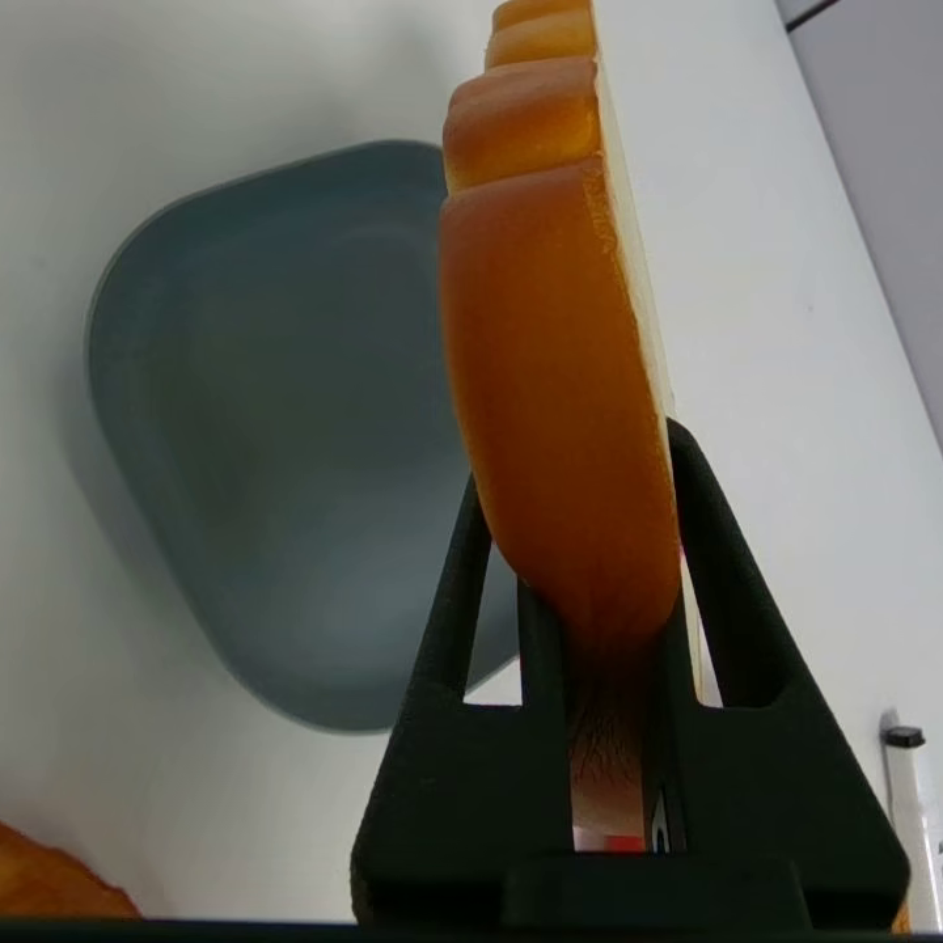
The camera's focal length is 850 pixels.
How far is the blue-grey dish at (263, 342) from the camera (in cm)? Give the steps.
Actual size ≈ 12.7 cm
Opposite edges: (257, 176), (302, 720)
Apparent size = √((302 − 257)² + (720 − 176)²) = 546 px
Distance from the camera = focal length × actual size / apparent size = 850 × 12.7 / 546 = 19.8 cm
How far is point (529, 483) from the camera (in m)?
0.082
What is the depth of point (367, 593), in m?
0.220
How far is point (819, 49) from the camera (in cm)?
35.8
